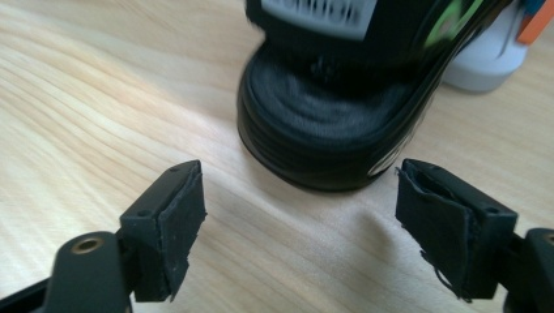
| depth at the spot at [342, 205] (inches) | 4 |
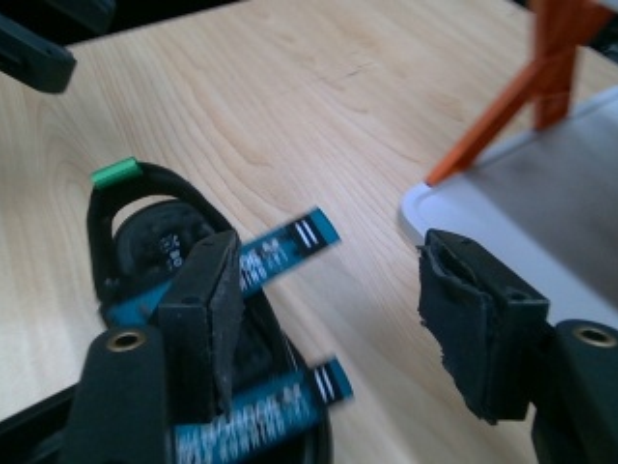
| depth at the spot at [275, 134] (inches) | 13 |
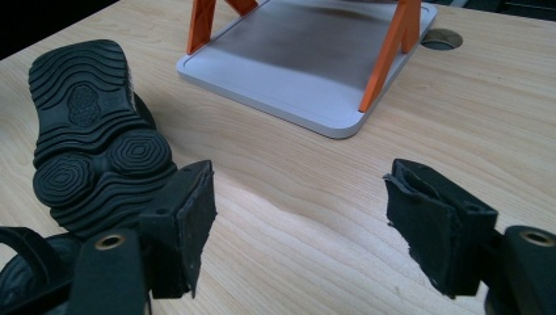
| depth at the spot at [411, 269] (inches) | 7 |
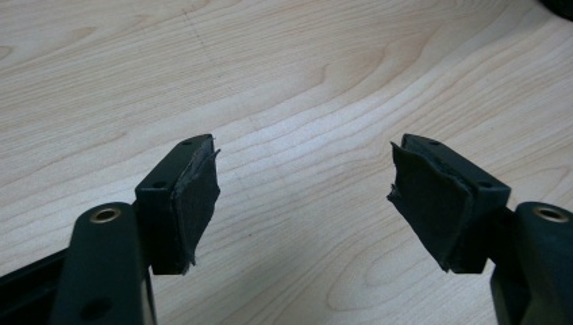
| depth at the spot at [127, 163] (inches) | 6 |
